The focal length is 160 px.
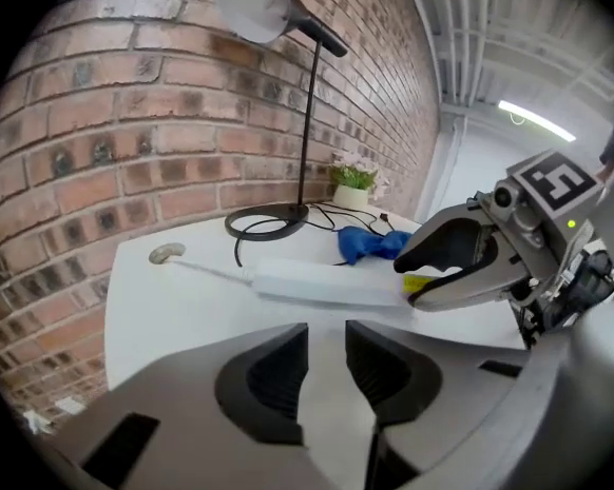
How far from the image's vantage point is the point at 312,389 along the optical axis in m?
0.094

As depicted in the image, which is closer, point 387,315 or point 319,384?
point 319,384

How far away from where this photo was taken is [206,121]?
0.743 feet

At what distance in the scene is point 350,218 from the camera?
449 mm

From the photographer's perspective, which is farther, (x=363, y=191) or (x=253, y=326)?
(x=363, y=191)

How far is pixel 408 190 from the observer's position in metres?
1.594

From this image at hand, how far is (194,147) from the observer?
0.237 meters

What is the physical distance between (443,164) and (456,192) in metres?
0.570

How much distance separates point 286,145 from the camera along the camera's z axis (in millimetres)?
371

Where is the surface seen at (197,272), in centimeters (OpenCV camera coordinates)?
(-14.1, 3.5, 18.6)

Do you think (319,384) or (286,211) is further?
(286,211)

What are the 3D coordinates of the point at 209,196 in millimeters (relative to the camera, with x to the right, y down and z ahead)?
(-205, -100, 303)

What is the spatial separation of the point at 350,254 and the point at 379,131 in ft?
2.512

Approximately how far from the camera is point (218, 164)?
0.938ft

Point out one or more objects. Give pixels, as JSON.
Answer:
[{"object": "power strip", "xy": [319, 283]}]

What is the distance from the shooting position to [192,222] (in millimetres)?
297

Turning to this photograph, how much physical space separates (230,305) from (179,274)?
8.9 centimetres

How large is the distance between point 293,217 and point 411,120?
134.7 centimetres
